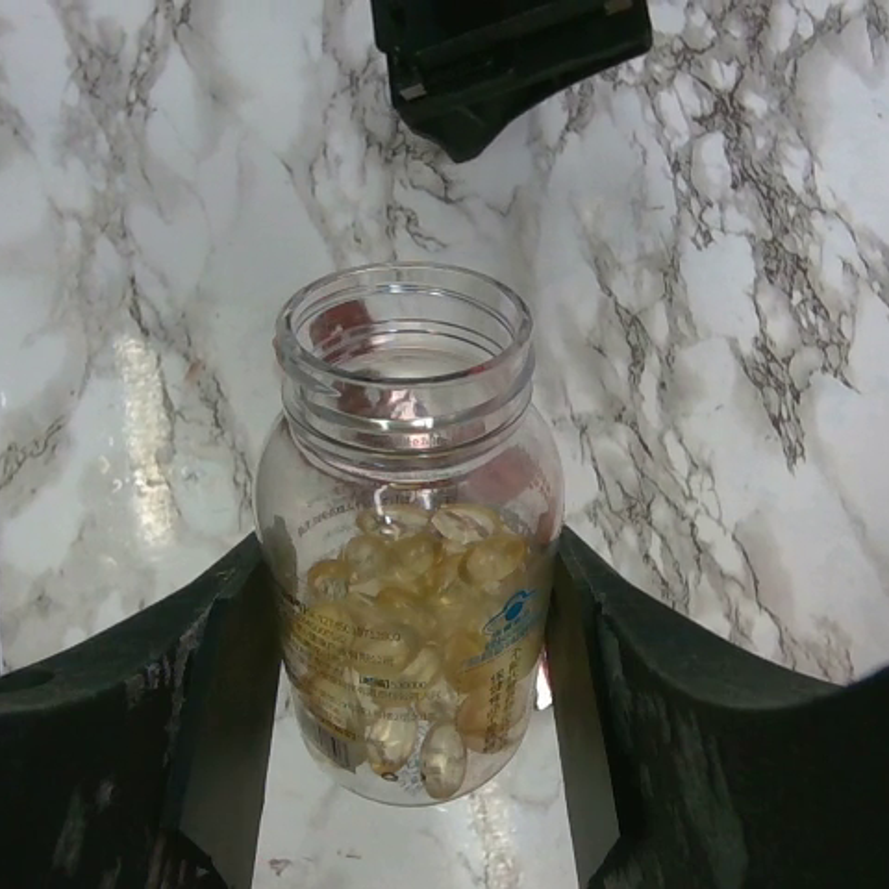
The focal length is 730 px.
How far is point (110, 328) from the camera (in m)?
0.34
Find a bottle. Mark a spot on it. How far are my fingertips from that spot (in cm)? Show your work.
Where the fingertips would meet: pixel (415, 544), depth ≈ 14.9 cm
Bottle: pixel (410, 486), depth ≈ 9.7 cm
Ahead = object depth - fingertip depth = 9.7 - 14.9 = -5.2 cm
Right of the fingertips ≈ 0.1 cm
Down from the fingertips ≈ -1.5 cm
Straight-line distance = √(ahead² + right² + down²) = √((-5.2)² + 0.1² + (-1.5)²) = 5.4 cm
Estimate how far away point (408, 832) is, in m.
0.32
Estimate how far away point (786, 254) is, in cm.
38.2
